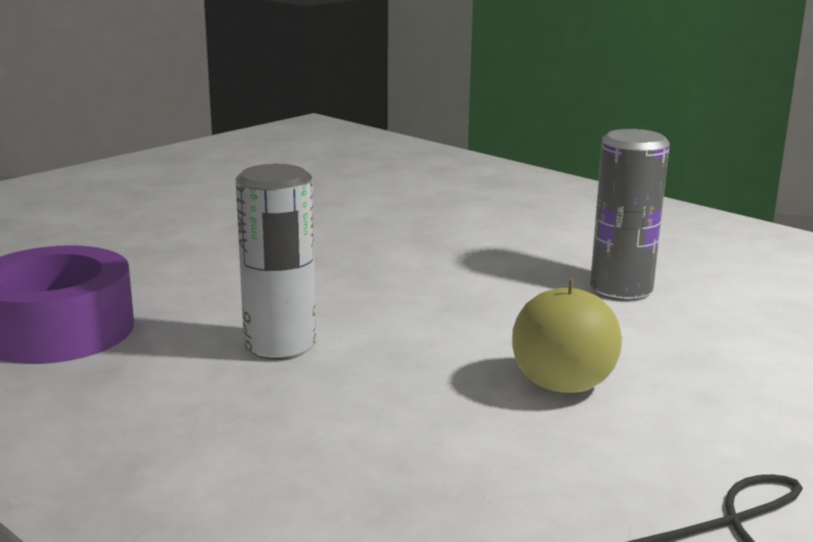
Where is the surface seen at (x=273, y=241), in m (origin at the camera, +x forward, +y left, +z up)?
(0.714, 0.092, 0.020)

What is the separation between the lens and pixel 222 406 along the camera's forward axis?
686mm

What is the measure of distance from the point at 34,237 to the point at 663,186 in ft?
1.904

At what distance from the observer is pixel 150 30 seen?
3.586m

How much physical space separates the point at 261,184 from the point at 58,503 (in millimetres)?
244

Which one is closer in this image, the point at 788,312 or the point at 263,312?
the point at 263,312

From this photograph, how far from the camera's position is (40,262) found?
0.809 metres

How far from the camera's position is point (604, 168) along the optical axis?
832mm

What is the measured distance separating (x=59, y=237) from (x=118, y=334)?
0.257 meters

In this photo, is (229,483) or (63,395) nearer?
(229,483)

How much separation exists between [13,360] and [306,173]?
9.81 inches

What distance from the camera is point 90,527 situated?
1.844ft

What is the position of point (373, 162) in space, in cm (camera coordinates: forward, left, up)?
(124.4, 4.0, 13.0)

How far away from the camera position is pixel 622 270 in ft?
2.777

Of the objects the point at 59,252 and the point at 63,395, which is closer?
the point at 63,395

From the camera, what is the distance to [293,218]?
0.713 metres

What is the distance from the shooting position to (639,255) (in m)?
0.841

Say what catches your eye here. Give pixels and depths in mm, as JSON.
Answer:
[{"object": "can", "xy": [276, 260], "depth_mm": 719}]
